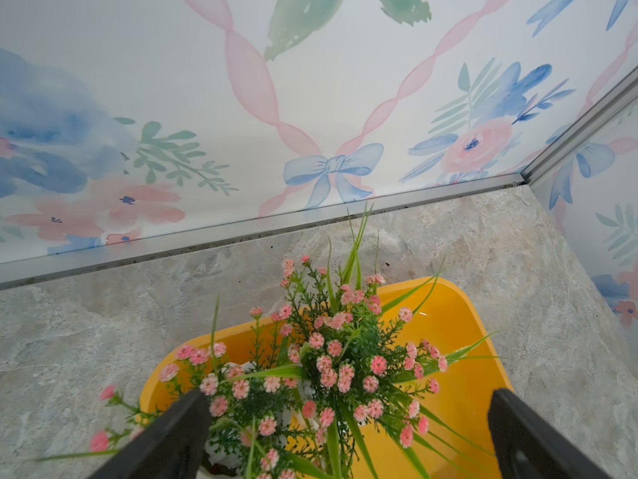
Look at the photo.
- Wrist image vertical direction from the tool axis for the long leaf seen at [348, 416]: down
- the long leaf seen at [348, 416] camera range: 199 millimetres
